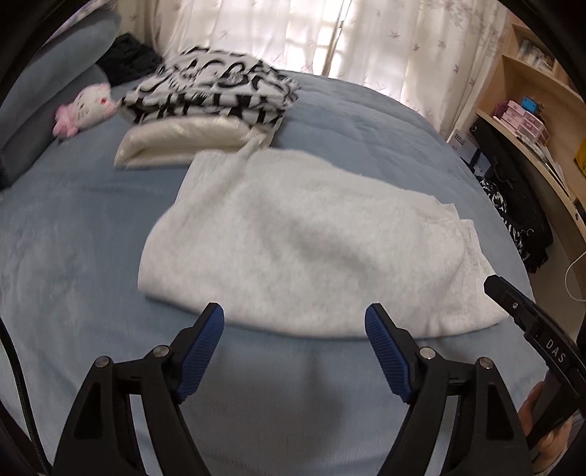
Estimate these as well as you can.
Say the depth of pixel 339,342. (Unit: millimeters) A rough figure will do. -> 213 mm.
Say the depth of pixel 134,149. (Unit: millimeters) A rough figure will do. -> 291 mm.
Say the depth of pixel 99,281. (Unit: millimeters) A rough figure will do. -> 193 mm.
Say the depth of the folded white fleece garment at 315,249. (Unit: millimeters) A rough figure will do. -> 221 mm.
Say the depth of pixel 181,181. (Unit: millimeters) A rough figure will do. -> 314 mm.
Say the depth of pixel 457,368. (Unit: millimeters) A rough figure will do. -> 59 mm.
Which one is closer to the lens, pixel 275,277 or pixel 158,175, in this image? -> Pixel 275,277.
